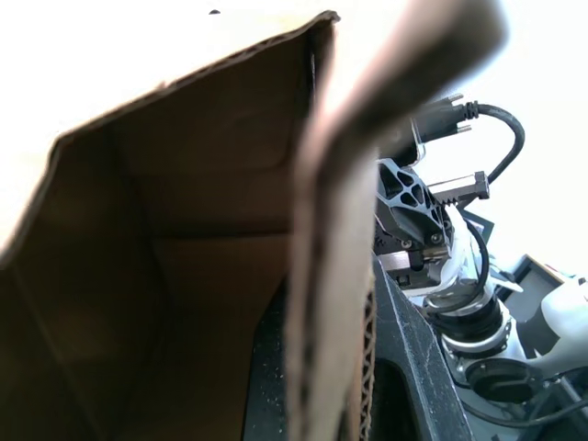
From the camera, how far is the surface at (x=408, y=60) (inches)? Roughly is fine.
4 in, roughly.
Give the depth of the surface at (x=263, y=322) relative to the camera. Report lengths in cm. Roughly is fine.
It's 6 cm away.
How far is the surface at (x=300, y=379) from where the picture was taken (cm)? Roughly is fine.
That's 5 cm.
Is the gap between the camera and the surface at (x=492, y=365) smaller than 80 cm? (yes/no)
yes
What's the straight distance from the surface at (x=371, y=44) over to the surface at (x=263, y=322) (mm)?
Approximately 70 mm.
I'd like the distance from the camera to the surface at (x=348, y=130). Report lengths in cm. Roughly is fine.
Approximately 6 cm.
